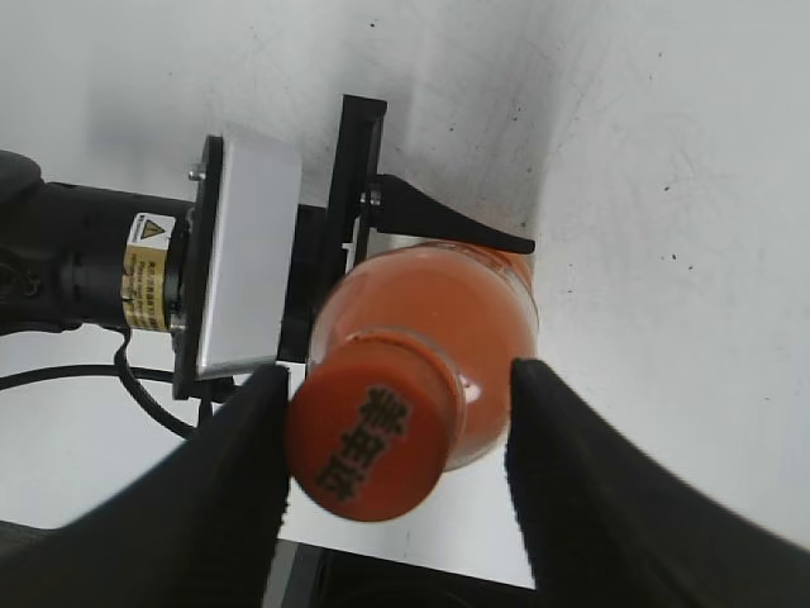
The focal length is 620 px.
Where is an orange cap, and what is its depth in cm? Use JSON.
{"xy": [372, 418], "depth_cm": 10.8}
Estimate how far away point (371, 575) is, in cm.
38.7
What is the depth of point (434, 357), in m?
0.12
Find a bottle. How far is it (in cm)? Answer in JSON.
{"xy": [389, 392], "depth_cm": 10.8}
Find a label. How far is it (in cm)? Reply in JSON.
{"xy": [149, 233], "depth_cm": 24.4}
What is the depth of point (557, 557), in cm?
9.2
